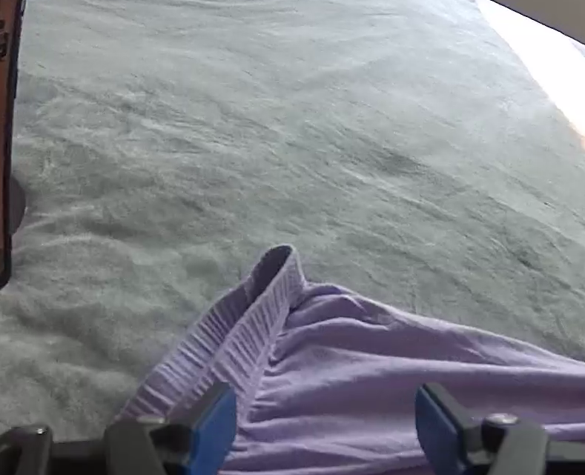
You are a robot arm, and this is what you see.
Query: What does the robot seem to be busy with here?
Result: Handling or folding a garment
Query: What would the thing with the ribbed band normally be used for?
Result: It looks like a piece of clothing, so it would normally be worn.
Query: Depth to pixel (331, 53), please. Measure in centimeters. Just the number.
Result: 57.7
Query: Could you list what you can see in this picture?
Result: There's a purple garment with a ribbed band on a rumpled grey-green fabric surface, two blurry dark gripper fingers at the bottom, and part of a dark object at the left edge.
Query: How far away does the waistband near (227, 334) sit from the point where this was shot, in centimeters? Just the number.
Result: 22.6
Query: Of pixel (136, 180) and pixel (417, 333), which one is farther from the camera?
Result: pixel (136, 180)
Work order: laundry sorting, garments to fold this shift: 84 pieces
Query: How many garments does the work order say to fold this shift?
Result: 84 pieces
